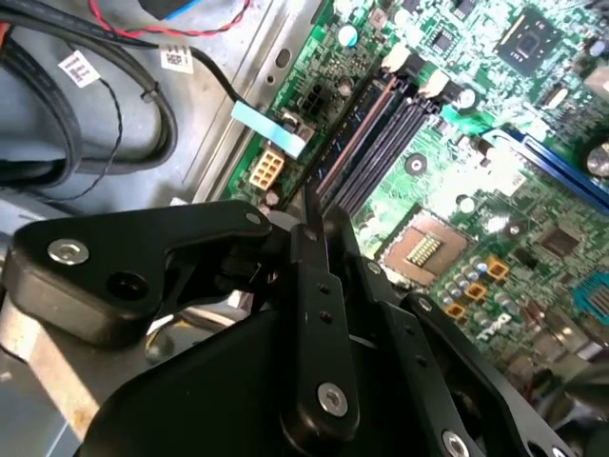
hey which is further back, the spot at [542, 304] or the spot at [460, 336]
The spot at [542, 304]
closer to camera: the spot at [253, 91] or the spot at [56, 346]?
The spot at [56, 346]
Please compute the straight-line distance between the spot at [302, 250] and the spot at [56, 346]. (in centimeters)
6.3 centimeters
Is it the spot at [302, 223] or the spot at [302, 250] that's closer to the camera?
The spot at [302, 250]
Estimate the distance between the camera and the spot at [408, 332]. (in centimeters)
9.2 centimeters
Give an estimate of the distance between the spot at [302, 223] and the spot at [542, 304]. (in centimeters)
19.8 centimeters
